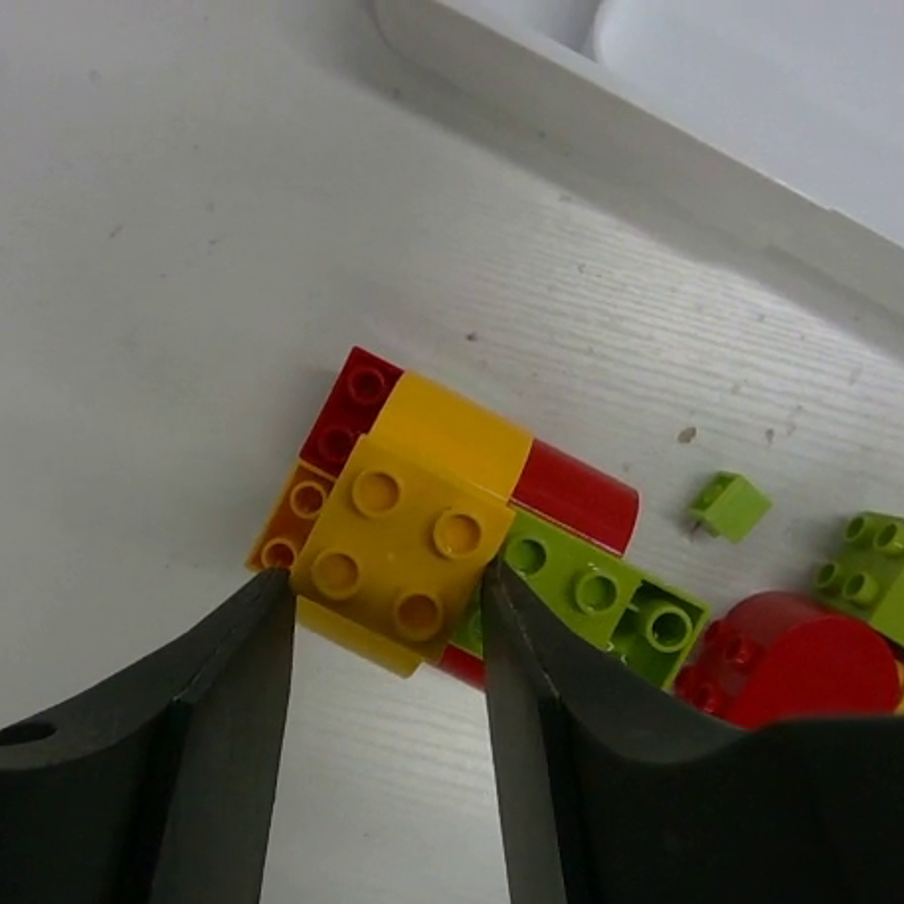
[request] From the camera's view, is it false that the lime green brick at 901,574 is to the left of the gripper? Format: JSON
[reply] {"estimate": "yes"}
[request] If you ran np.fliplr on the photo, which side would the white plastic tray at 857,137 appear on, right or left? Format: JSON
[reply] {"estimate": "left"}
